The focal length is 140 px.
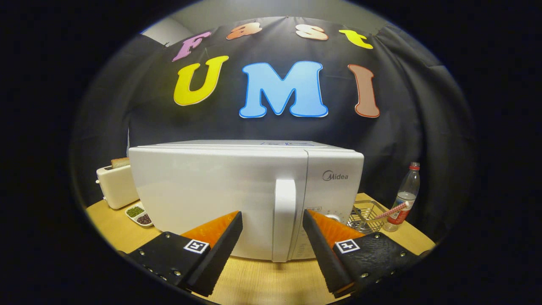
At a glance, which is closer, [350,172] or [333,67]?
[350,172]

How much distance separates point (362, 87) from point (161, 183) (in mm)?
730

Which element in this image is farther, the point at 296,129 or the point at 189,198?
the point at 296,129

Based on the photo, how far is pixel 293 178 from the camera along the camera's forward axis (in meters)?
0.137

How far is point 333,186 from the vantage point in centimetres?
13.8

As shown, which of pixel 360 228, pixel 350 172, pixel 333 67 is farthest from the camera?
pixel 333 67

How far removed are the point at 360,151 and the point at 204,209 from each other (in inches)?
21.49

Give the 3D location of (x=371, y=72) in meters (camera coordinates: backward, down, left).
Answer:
(-0.411, -0.479, -0.469)

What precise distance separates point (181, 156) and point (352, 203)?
0.218m

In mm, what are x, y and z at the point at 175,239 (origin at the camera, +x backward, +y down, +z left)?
(-63, 67, 72)

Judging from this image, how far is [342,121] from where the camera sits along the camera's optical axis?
0.471 meters

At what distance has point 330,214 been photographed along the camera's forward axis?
0.482ft

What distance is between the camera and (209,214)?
152 millimetres

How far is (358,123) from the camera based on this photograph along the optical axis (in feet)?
1.518

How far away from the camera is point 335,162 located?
0.431 ft

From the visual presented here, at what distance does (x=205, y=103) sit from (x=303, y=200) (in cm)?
60.0

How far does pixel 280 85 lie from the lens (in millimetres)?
476
